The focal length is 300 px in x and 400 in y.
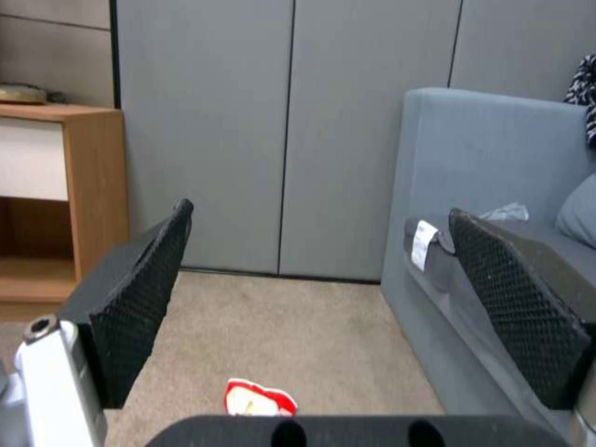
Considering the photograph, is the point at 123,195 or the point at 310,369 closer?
the point at 310,369

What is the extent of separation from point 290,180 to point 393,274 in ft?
1.43

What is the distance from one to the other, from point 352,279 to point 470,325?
613mm

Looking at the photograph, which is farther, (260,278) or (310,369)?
(260,278)

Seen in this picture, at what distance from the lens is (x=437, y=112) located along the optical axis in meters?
0.89

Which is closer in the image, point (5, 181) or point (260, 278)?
point (5, 181)

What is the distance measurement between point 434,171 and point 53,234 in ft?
4.22

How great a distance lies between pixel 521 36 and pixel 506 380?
953mm

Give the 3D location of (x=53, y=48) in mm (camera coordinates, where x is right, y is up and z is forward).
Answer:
(-771, 413, 937)

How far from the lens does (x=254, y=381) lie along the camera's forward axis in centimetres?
71.2

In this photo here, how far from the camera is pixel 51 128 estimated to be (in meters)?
0.71

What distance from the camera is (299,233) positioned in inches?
44.80

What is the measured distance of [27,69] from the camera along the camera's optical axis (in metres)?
0.94

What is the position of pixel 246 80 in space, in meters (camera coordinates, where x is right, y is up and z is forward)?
(-0.180, 0.361, 1.013)

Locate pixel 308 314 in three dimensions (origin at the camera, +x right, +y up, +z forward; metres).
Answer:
(0.027, -0.220, 0.976)

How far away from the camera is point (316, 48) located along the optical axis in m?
1.00

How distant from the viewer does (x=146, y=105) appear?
1.01 metres

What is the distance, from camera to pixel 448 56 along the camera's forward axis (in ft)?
3.38

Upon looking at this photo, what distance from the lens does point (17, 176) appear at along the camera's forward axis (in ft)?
2.36

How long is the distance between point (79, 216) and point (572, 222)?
1309 mm

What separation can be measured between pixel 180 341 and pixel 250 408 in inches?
11.92
